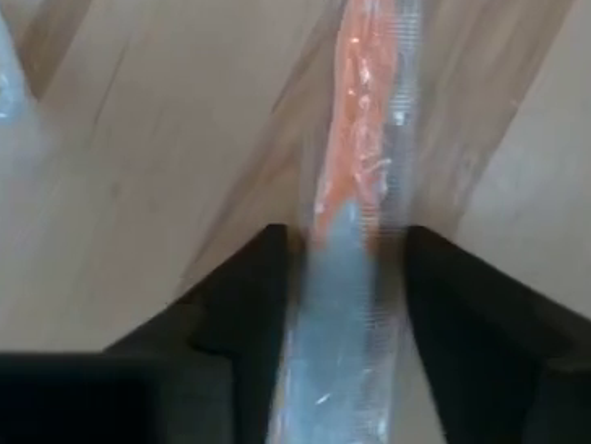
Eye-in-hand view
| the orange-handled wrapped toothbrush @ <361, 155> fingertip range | 0.027 m |
